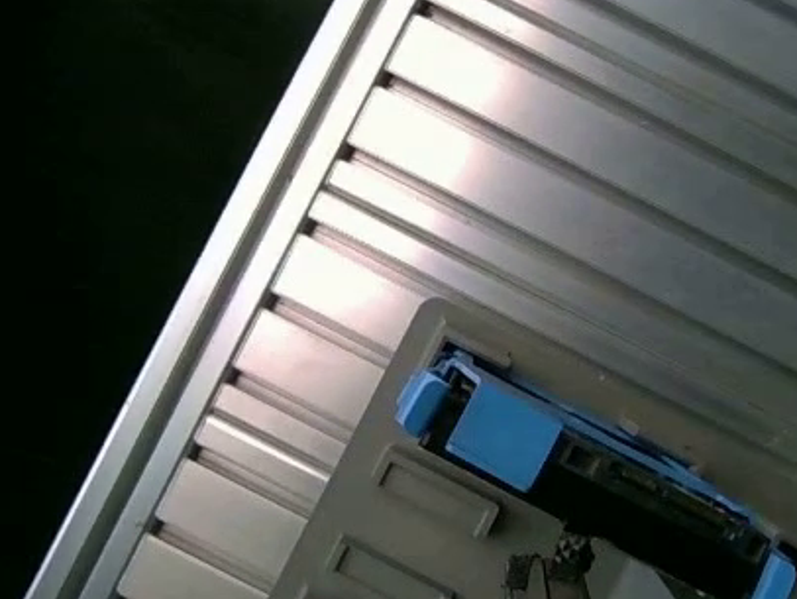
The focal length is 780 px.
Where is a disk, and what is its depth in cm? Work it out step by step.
Pixel: (595, 480)
Edge pixels: (408, 381), (794, 585)
Span in the image = √((794 − 408)² + (585 − 381)²) = 437 px
Physical span ≈ 11.7 cm
Depth = focal length × physical span / span in the image = 780 × 11.7 / 437 = 20.9 cm
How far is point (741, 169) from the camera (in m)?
0.375
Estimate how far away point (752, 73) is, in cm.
37.6
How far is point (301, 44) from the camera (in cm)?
118.8
